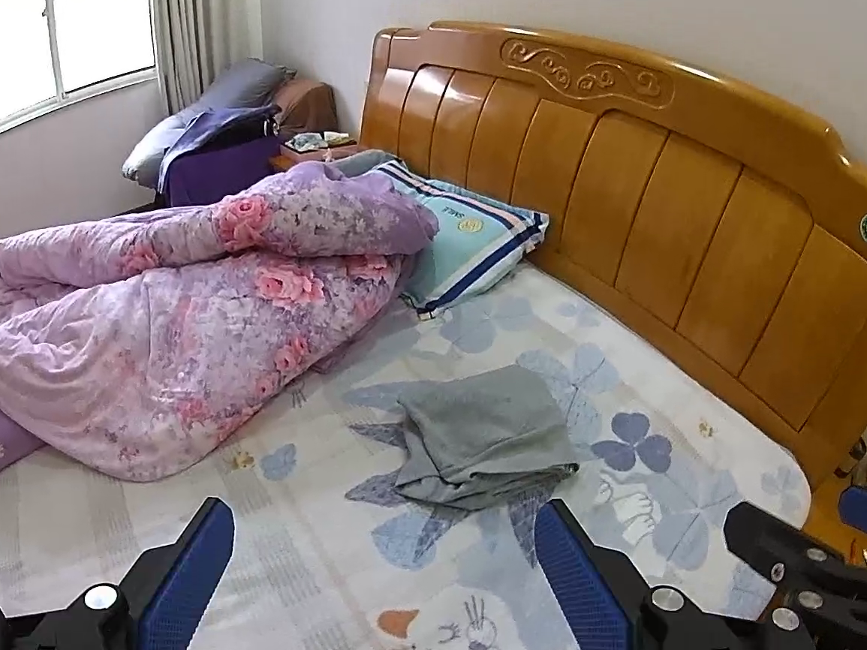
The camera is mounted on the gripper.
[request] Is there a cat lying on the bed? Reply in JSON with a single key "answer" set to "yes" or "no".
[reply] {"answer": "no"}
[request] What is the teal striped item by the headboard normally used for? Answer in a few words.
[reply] Resting your head on
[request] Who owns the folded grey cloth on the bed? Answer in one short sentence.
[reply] I can't tell from the photo who owns it.
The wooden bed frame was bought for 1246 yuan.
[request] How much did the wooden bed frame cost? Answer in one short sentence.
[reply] The wooden bed frame cost 1246 yuan.
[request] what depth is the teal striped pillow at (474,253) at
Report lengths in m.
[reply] 0.968 meters.
